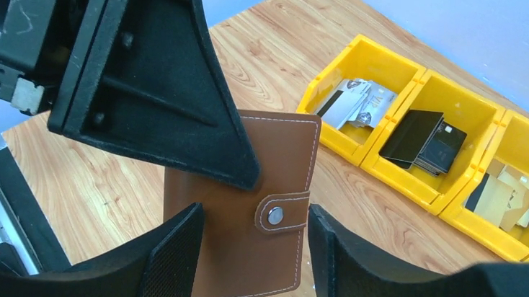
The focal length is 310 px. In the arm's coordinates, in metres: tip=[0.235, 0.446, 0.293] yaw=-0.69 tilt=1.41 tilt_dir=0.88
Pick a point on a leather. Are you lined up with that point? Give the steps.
Leather: at (249, 266)
Going straight down, the gripper lands at: (255, 221)
Offset right in the image ≈ -0.004 m
Offset up in the image ≈ -0.019 m
Image right, in the arm's axes = (cos(yaw), sin(yaw)) = (cos(-0.69), sin(-0.69)) = (0.771, -0.637)
Image up, in the arm's axes = (-sin(yaw), cos(yaw)) = (0.637, 0.771)
Move = offset right · image right + offset up · image up = -0.004 · (0.771, -0.637) + (-0.019) · (0.637, 0.771) = (-0.015, -0.012) m
Goal = tip + move = (0.235, 0.446) + (-0.015, -0.012) = (0.220, 0.434) m
Length of the move = √((-0.015)² + (-0.012)²) = 0.019 m
Lined up (within 0.02 m)? 0.019 < 0.02, so yes
